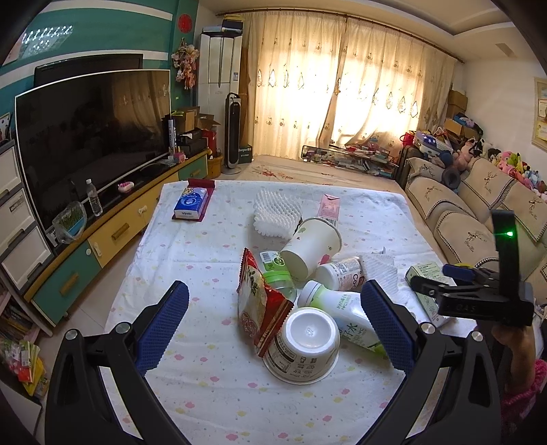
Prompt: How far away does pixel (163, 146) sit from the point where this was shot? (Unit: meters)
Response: 1.703 m

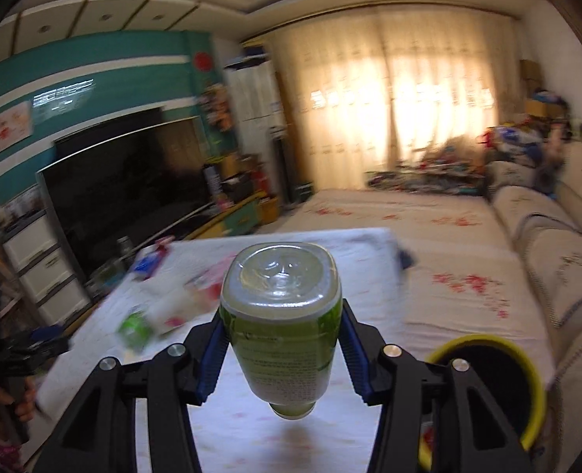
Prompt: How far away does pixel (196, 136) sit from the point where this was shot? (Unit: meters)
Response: 1.954 m

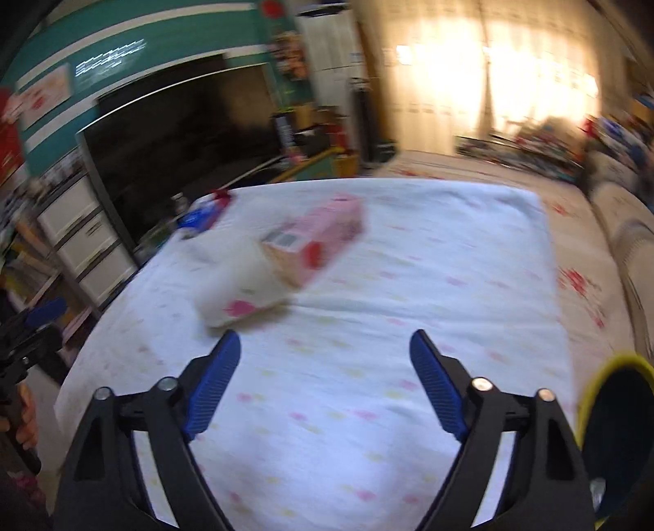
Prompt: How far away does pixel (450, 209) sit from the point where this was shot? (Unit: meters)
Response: 0.300 m

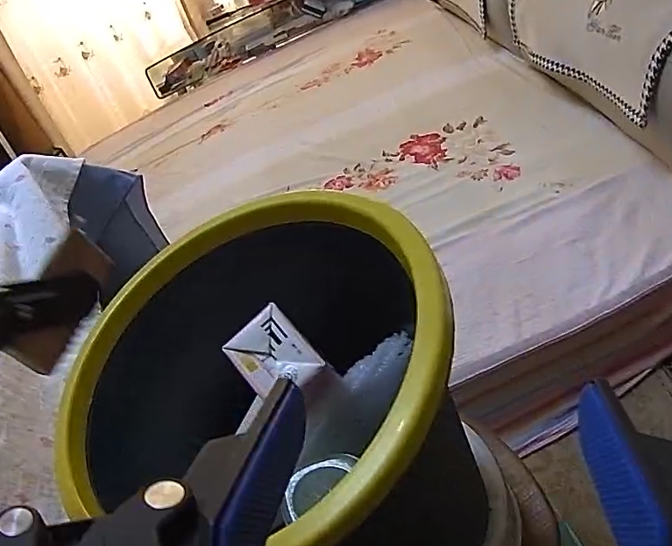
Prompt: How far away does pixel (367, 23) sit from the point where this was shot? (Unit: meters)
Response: 2.021 m

